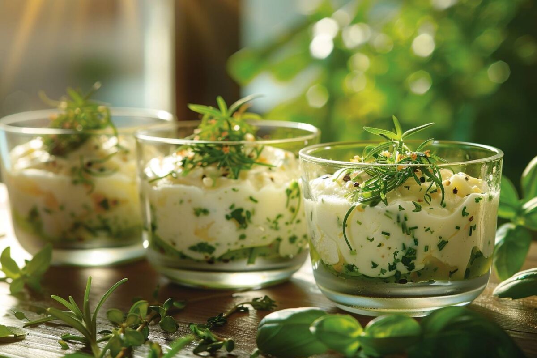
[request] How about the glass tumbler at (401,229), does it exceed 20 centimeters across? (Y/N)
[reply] N
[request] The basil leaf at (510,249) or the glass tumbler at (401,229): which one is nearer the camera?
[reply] The glass tumbler
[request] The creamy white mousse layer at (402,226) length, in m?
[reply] 0.076 meters
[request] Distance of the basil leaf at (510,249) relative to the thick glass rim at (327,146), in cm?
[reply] 9.9 centimeters
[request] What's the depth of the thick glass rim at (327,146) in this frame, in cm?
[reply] 45.2 centimeters
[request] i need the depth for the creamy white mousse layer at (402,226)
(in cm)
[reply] 39.9 centimeters
